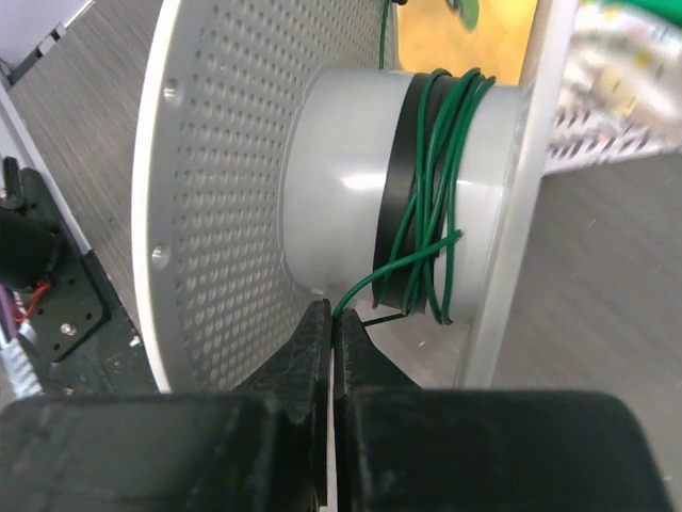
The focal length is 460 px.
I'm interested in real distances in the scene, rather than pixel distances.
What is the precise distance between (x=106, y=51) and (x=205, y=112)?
448mm

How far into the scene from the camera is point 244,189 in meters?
0.140

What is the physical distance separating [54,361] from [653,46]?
0.490 metres

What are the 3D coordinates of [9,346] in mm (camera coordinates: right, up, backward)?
(-305, -83, -419)

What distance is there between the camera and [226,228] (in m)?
0.137

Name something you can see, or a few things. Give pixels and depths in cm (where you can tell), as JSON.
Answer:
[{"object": "dark green cable", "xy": [435, 203]}, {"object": "hub", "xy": [355, 181], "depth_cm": 14.6}]

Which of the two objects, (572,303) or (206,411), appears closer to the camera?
(206,411)

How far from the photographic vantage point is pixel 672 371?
255mm

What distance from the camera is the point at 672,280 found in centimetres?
26.6

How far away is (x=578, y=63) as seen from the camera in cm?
30.1

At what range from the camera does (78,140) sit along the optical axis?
0.459 meters

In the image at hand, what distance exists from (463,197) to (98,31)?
1.690 feet

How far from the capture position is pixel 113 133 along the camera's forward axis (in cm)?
44.6

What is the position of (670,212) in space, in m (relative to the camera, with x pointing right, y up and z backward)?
(0.199, 0.026, -0.274)

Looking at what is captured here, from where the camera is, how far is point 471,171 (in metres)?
0.130

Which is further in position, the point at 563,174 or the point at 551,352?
the point at 563,174

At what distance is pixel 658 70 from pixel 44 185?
0.517 meters

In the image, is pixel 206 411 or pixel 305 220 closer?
pixel 206 411
